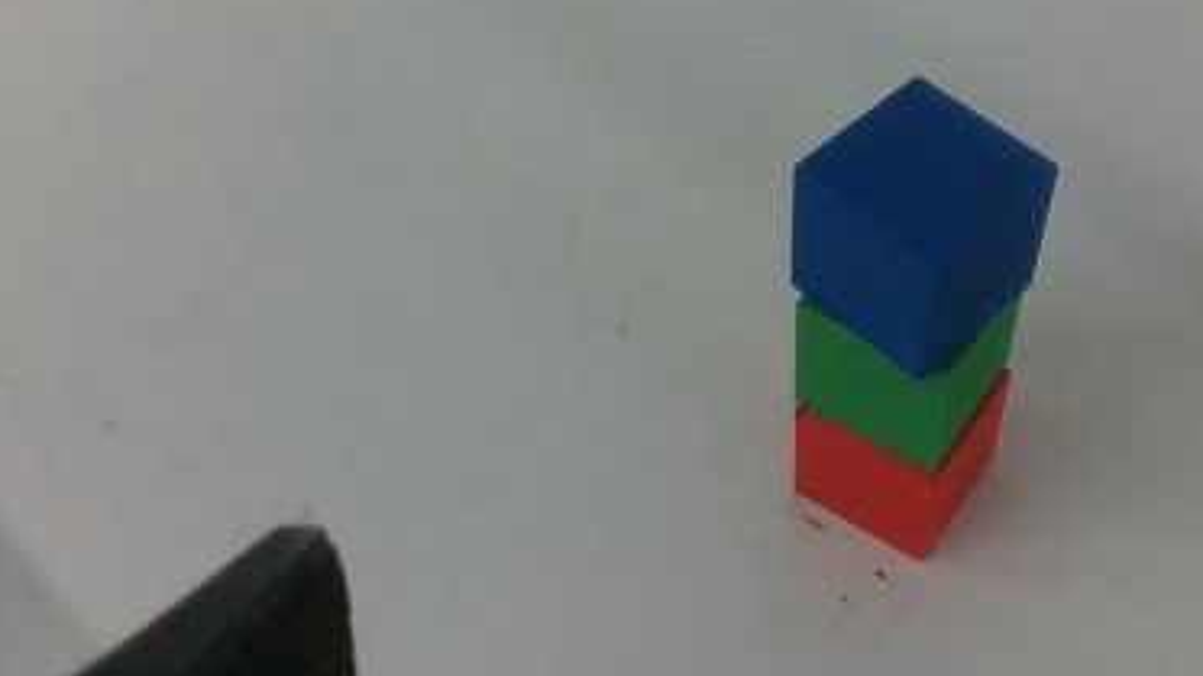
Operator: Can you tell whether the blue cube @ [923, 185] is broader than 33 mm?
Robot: Yep
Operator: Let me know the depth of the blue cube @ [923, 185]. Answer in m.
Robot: I'd estimate 0.374 m.
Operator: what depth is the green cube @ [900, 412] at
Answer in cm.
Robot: 41.6 cm from the camera.
